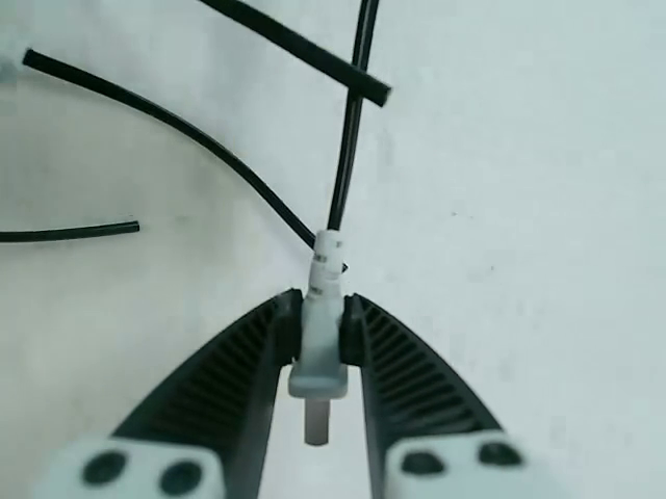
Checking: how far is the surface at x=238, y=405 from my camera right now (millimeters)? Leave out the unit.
91
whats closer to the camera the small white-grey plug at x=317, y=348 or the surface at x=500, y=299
small white-grey plug at x=317, y=348
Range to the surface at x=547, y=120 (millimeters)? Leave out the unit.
196
